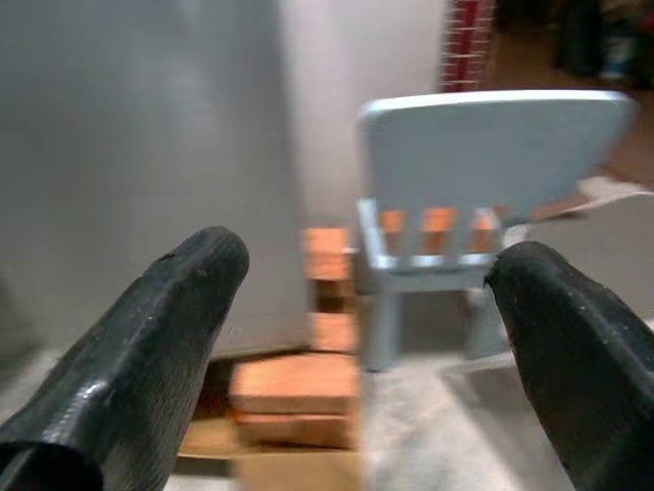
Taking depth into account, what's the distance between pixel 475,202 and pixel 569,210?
17.3 cm
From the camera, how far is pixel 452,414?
84.9 cm
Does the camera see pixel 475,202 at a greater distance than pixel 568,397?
Yes
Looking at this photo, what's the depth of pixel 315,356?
76.2 cm
